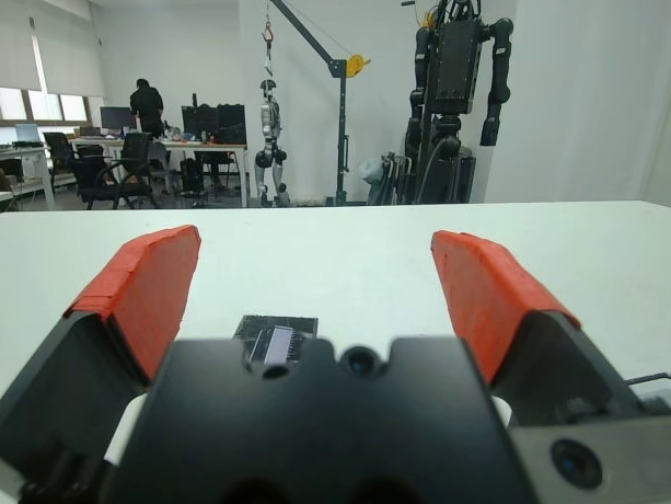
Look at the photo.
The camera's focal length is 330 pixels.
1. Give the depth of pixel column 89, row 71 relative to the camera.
Looks like 3.72m.
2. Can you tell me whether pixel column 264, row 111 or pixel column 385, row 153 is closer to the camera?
pixel column 264, row 111
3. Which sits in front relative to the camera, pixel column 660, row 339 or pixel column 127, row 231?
Pixel column 660, row 339, by the look of it.
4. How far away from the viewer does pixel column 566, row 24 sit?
I'd say 2.49m.
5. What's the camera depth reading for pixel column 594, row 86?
2.65m or so.
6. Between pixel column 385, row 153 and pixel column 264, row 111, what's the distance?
About 1.19m apart.
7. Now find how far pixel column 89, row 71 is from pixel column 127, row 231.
About 4.62m apart.
